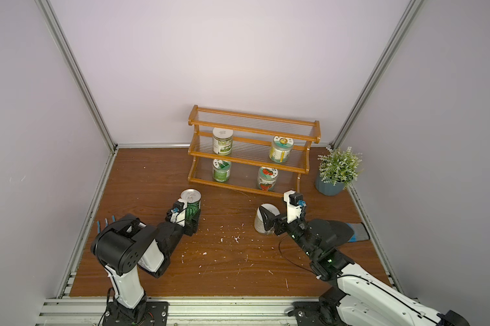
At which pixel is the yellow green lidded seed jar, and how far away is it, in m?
(281, 148), 0.906 m
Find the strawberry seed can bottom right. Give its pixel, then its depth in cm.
(266, 181), 98.5 cm
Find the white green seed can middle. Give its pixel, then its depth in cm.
(222, 137), 91.9 cm
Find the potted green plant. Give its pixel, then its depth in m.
(337, 170), 0.900 m
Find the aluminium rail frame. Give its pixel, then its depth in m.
(193, 322), 0.740 m
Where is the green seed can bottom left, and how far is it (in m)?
(221, 168), 1.012 m
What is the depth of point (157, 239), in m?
0.700
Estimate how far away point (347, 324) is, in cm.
61.6
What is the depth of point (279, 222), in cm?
69.8
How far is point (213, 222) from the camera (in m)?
0.962
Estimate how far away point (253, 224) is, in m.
0.941
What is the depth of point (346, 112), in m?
1.104
